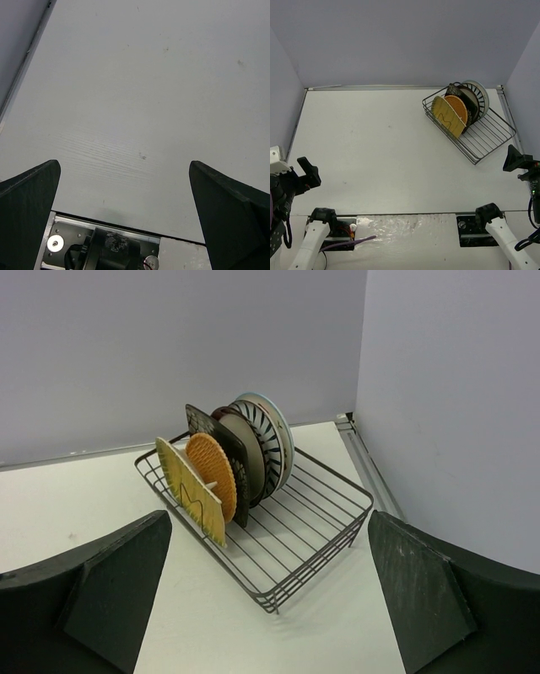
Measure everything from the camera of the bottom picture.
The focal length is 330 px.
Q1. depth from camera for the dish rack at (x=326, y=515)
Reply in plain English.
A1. 647 millimeters.

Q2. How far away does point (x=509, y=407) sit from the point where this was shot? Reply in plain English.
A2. Roughly 354 millimeters.

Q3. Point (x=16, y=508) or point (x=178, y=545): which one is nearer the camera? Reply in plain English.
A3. Point (x=178, y=545) is in front.

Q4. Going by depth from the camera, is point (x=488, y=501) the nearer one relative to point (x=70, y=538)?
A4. Yep.

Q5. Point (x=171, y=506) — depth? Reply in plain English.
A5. Depth: 679 millimeters.

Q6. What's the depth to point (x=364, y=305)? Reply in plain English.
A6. 712 millimeters or so.

